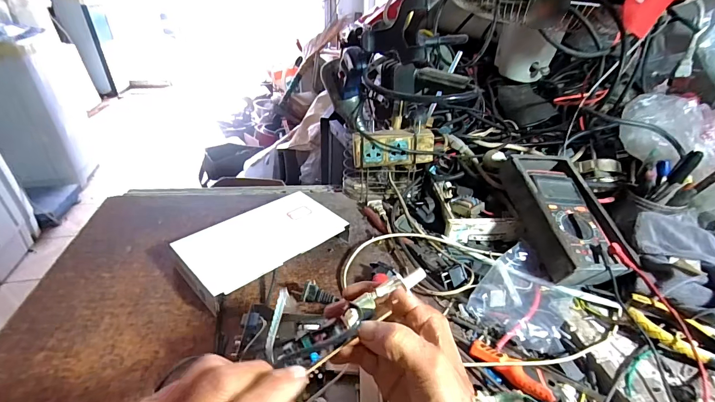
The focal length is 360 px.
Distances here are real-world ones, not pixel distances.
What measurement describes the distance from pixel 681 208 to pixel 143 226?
2.725ft

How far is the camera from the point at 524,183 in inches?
21.43

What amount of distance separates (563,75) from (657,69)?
7.05 inches

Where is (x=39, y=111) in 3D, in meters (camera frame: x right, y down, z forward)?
(-1.659, -0.469, 1.887)

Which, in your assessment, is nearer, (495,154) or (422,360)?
(422,360)

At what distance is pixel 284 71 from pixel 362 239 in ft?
7.974

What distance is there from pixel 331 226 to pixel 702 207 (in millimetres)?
567

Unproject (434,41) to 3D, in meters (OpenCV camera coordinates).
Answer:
(0.095, -0.196, 0.444)

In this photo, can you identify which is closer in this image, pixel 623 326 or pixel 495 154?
pixel 623 326

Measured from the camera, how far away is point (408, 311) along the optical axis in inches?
11.96

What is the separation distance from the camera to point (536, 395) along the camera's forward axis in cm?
37.3

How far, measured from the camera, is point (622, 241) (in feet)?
1.626

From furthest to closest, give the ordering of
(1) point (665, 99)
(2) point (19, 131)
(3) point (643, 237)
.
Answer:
1. (2) point (19, 131)
2. (1) point (665, 99)
3. (3) point (643, 237)

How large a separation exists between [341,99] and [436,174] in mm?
225

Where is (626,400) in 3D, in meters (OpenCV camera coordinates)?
(0.271, 0.201, 0.364)

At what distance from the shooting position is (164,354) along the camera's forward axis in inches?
15.55

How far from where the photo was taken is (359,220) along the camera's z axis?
63.2 centimetres

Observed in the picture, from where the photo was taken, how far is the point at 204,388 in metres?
0.206

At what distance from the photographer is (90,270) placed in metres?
0.490

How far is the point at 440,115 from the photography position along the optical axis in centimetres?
77.0

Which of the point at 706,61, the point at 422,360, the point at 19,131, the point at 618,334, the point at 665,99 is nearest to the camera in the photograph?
the point at 422,360

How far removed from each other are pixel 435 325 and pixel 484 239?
13.03 inches
